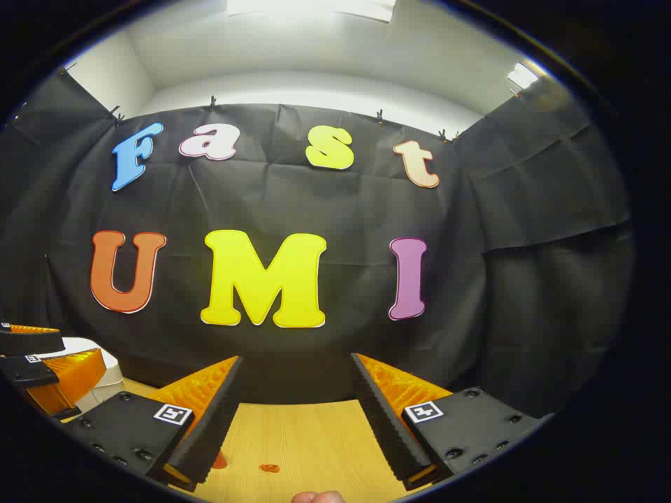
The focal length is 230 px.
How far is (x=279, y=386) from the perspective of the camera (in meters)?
0.549

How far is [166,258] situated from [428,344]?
921 mm

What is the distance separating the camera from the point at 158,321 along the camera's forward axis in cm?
46.1

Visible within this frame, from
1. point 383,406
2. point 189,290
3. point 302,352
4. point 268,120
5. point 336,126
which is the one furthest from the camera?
point 336,126

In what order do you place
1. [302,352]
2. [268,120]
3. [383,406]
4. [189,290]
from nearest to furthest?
[383,406] < [189,290] < [302,352] < [268,120]

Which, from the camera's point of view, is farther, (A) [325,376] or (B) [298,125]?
(B) [298,125]

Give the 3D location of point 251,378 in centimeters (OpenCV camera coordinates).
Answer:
(-23.0, 42.5, 52.3)

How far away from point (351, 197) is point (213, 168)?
487 millimetres

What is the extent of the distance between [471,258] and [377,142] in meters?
0.696

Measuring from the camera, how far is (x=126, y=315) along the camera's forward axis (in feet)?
1.382

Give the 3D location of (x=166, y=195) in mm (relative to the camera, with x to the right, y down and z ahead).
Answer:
(-528, -212, 545)

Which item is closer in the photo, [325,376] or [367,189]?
[325,376]

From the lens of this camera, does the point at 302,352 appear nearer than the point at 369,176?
Yes

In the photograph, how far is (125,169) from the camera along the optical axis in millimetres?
488

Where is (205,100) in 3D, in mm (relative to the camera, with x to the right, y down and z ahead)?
(-547, -805, 666)

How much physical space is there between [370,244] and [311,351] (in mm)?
408

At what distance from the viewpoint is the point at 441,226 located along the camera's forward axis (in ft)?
2.720

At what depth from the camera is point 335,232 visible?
2.223ft

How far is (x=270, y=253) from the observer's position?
1.966ft

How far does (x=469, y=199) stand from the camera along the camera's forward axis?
36.10 inches

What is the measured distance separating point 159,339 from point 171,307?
0.421 ft

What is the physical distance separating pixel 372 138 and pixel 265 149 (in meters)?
0.492

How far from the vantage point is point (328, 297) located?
0.615 metres
